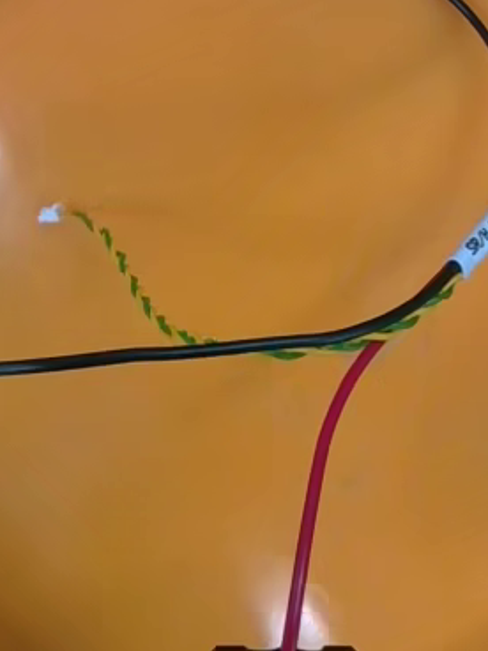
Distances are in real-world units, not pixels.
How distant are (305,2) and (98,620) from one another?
0.18m

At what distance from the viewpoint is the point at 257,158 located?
6.50 inches

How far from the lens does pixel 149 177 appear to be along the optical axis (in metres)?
0.17

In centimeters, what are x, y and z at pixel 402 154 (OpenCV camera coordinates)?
(3.7, -4.0, 16.3)

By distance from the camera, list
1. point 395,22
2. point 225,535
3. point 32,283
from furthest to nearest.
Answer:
point 225,535
point 32,283
point 395,22

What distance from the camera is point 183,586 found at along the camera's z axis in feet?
0.67

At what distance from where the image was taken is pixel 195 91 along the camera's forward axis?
161mm

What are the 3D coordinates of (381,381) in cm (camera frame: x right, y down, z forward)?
(3.6, 1.5, 18.1)

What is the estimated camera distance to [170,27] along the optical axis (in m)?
0.16

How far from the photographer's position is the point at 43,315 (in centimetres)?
18.0

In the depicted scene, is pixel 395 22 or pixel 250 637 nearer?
pixel 395 22

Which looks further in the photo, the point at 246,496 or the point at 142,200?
the point at 246,496

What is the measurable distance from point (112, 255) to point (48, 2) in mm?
58

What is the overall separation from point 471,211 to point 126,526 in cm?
12.6

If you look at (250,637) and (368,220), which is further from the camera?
(250,637)

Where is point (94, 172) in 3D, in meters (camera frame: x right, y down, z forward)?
(-0.035, -0.036, 0.168)

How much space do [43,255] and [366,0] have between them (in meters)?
0.10

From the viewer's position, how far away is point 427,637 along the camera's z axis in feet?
0.68

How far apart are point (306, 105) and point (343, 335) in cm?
5.6

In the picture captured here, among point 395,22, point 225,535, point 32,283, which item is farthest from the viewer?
point 225,535

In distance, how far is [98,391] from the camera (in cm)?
18.6

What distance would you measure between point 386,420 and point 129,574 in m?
0.09

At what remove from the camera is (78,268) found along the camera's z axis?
0.18 metres
